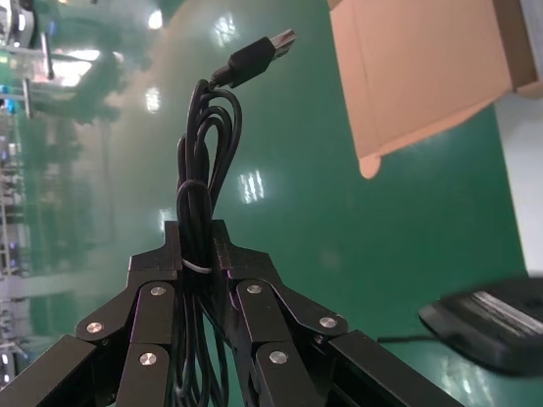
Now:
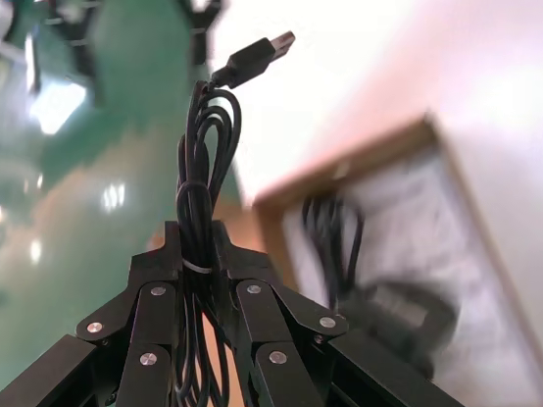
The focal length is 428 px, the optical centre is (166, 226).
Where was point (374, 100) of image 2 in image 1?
out of view
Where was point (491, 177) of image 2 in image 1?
out of view
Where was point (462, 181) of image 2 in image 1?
out of view
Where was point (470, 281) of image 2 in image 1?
out of view
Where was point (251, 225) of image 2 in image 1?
out of view
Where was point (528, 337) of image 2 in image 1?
out of view
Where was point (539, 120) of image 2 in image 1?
out of view
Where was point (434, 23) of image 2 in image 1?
out of view
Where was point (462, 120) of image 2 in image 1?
out of view
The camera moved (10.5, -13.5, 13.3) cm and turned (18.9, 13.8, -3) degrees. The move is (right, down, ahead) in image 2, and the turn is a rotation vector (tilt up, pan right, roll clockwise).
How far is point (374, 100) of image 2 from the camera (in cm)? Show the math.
Same point in image 1: out of view, so can't triangulate
Depth ≈ 43.0 cm
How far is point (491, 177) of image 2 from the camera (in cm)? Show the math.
Same point in image 1: out of view, so can't triangulate
Depth ≈ 34.7 cm
